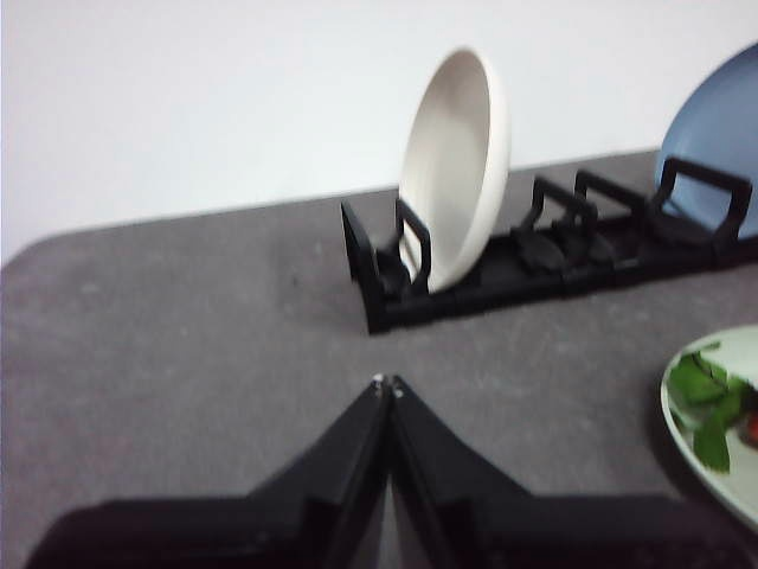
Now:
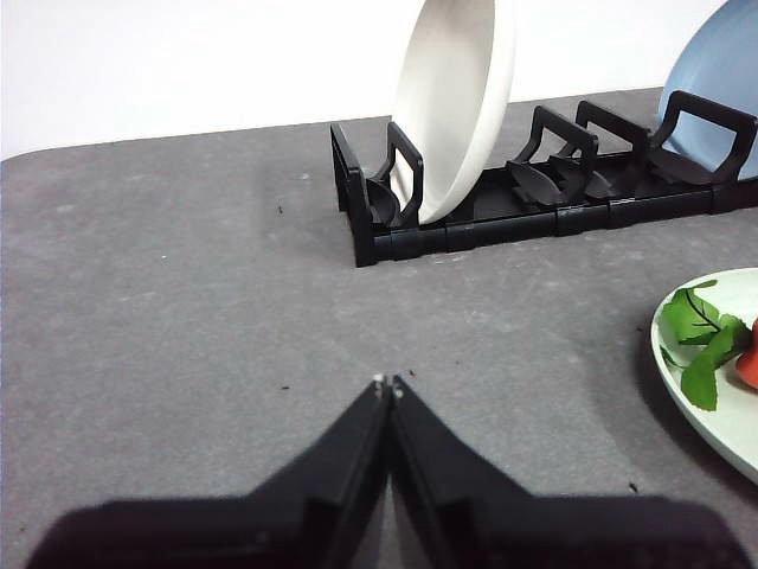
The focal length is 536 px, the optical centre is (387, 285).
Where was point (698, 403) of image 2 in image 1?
[711, 466]
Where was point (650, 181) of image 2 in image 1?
[651, 243]
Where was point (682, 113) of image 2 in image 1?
[679, 175]
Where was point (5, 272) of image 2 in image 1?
[32, 352]
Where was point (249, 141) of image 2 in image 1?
[264, 216]
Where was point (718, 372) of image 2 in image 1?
[730, 435]
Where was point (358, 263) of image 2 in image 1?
[371, 332]
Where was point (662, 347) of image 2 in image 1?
[672, 410]
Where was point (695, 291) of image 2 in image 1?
[701, 353]
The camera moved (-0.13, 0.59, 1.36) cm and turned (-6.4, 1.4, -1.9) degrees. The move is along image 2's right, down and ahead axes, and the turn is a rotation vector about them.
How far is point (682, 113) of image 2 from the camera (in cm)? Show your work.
Same point in image 1: (679, 175)
Lens distortion: small
Corrected for the turn = (679, 175) rotated by (6.4, -1.4, 1.9) degrees = (675, 123)
Shift in y = 123 - 113 = 10 px
Pixels from centre = 123 - 285 = -162 px
Depth = (focal length * move down - pixels from centre * move ahead) / shift = (536 * 0.59 - (-162) * 1.36) / 10 = (316.24 - (-220.32)) / 10 = 536.56 / 10 = 53.7 cm
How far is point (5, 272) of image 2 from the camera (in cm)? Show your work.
Same point in image 1: (32, 352)
Lens distortion: small
Corrected for the turn = (32, 352) rotated by (6.4, -1.4, 1.9) degrees = (14, 280)
Shift in x = 14 - 5 = 9 px, too small to triangulate
Estimated depth ≈ 42.7 cm
